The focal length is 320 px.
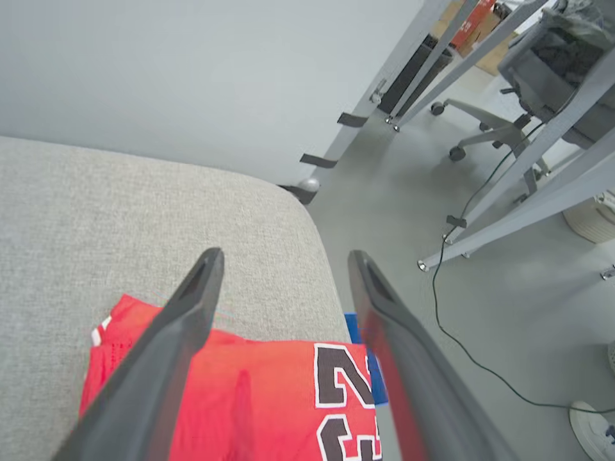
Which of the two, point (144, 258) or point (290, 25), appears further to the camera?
point (290, 25)

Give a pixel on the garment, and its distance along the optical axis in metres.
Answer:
[262, 385], 0.234 metres

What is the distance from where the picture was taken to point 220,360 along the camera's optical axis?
0.765 feet

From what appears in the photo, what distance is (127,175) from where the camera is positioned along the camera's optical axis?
0.292 metres

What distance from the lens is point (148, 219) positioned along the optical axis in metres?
0.274

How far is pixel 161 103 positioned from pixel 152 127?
0.042m

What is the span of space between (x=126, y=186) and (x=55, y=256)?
94mm

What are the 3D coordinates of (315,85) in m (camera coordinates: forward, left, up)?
(0.443, -0.011, 0.203)

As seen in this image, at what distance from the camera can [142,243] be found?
257mm

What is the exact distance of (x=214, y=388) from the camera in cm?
22.1

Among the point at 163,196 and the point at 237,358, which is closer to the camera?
the point at 237,358

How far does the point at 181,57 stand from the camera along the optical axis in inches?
14.11

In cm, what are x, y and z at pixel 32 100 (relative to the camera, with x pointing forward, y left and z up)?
(34.4, 33.5, 16.0)

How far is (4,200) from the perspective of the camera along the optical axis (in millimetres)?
217

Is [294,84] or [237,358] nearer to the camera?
[237,358]

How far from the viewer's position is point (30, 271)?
0.200m

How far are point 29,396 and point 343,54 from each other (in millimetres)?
464

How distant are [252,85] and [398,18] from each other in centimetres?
19.9
